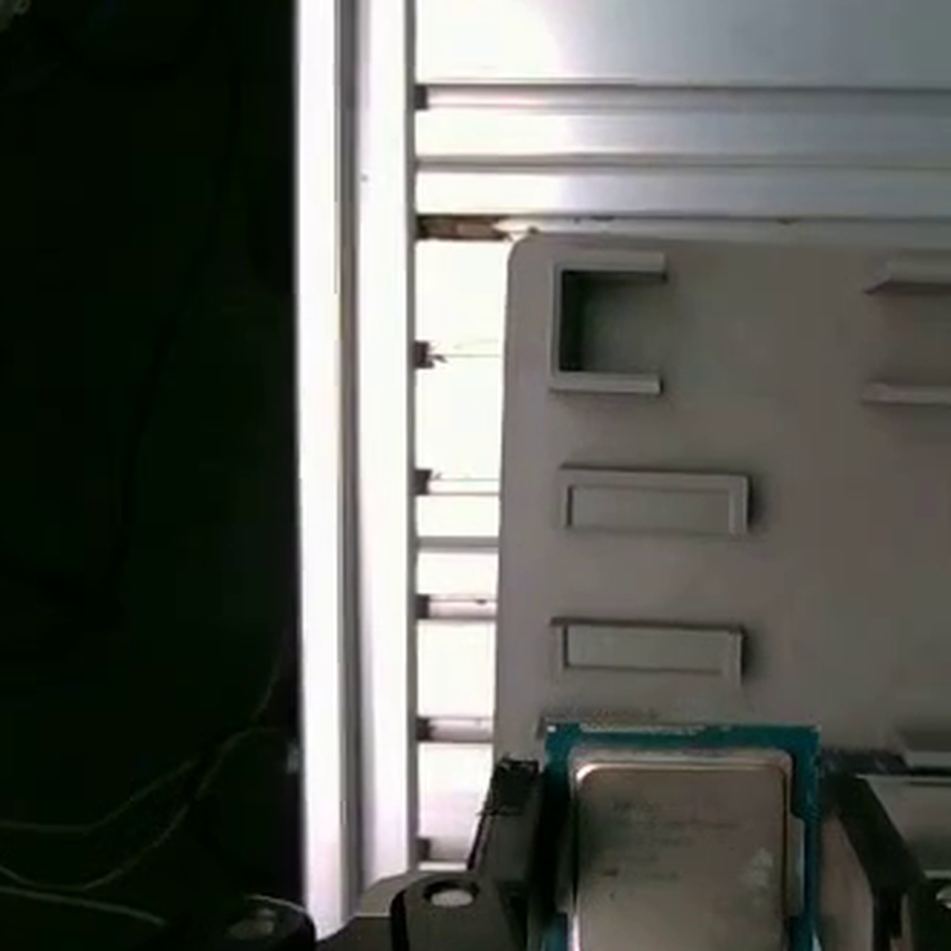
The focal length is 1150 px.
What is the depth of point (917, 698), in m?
0.356
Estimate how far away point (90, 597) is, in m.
1.209
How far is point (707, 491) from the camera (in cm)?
34.3
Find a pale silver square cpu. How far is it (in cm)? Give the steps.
Location: (684, 834)
Edge pixels: (572, 861), (794, 866)
Apparent size = √((794 - 572)² + (866 - 861)²) = 222 px
True size ≈ 3.0 cm
Distance = focal length · true size / apparent size = 1150 · 3.0 / 222 = 15.5 cm
